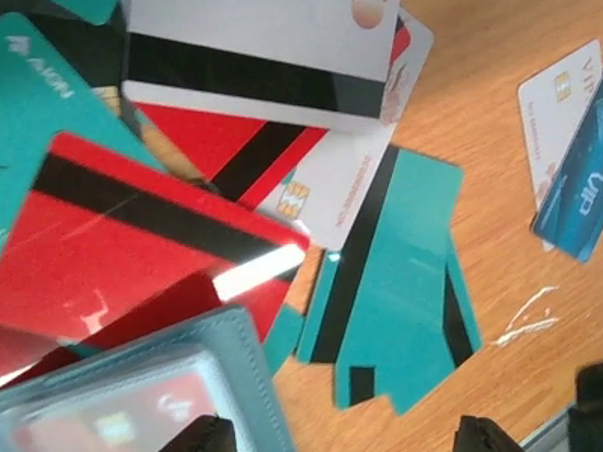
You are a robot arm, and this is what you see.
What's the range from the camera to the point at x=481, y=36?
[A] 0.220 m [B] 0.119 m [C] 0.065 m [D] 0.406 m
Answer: A
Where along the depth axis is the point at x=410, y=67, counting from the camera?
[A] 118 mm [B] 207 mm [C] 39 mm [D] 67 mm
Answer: B
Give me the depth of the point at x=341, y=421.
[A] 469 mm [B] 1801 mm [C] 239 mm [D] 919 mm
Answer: C
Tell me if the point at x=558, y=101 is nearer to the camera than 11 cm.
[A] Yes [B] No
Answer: B
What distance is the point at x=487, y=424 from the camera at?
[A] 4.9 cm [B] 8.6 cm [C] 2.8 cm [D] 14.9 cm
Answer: B
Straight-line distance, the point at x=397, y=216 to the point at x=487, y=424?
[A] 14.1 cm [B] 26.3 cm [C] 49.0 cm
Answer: A
